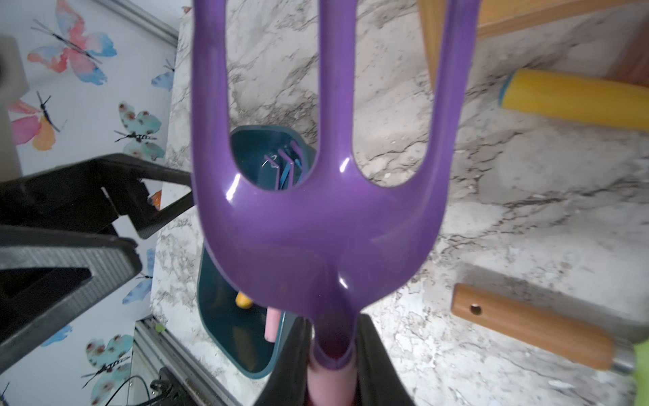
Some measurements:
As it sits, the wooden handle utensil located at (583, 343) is 2.7 centimetres tall.
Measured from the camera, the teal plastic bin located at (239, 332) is 29.1 centimetres away.
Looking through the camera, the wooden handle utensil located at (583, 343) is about 13.0 centimetres away.
